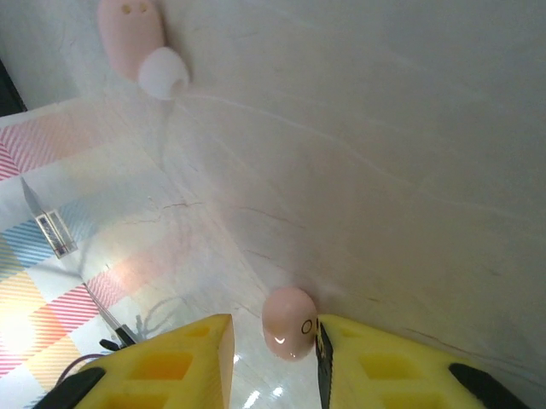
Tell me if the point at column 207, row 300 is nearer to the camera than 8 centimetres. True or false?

False.

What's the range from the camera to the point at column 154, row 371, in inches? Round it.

3 inches.

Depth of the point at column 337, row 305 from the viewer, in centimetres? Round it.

9 centimetres.

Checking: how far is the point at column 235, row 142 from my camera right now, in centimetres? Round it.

9 centimetres.

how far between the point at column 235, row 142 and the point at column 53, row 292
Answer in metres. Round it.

0.78 metres.

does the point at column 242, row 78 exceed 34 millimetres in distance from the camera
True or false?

True.

